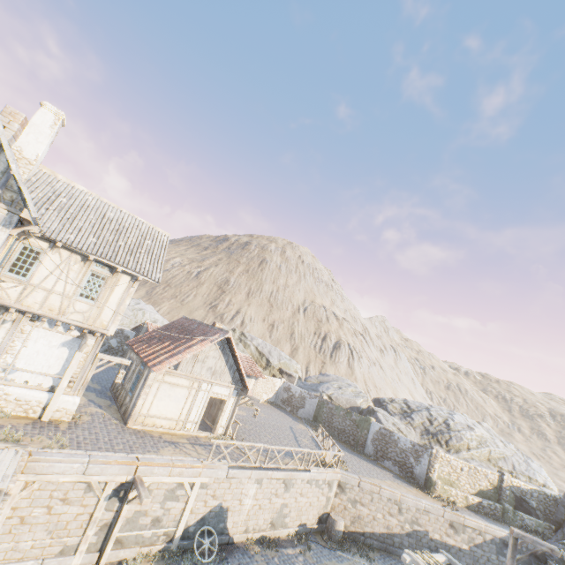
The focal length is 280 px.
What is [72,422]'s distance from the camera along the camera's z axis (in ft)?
41.0

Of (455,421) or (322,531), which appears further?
(455,421)

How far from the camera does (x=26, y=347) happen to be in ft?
38.5

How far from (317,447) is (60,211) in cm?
2326

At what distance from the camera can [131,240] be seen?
1429 centimetres

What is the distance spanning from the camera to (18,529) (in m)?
8.95

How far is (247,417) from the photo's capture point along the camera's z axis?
955 inches

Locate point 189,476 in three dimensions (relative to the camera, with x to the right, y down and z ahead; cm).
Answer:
(-403, 839, 1223)

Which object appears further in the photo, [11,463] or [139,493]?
[139,493]

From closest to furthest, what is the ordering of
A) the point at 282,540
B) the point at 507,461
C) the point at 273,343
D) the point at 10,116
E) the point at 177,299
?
the point at 10,116
the point at 282,540
the point at 507,461
the point at 273,343
the point at 177,299

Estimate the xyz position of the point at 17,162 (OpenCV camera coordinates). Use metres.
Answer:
(-10.96, -4.94, 11.67)

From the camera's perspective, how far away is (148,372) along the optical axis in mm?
14766

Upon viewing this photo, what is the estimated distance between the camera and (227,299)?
6838 centimetres

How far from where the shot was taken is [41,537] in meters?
9.29

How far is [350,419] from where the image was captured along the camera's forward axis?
28766 millimetres

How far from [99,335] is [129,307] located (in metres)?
23.8

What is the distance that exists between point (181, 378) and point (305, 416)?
21491 millimetres

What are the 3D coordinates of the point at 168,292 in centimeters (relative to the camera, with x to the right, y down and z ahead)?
(-2696, 239, 6662)

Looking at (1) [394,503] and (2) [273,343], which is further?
(2) [273,343]

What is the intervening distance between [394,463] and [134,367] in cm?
2244

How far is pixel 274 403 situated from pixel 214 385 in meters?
19.8

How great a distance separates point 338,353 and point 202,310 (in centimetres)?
3186

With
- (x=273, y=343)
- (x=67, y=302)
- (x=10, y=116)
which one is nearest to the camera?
(x=10, y=116)
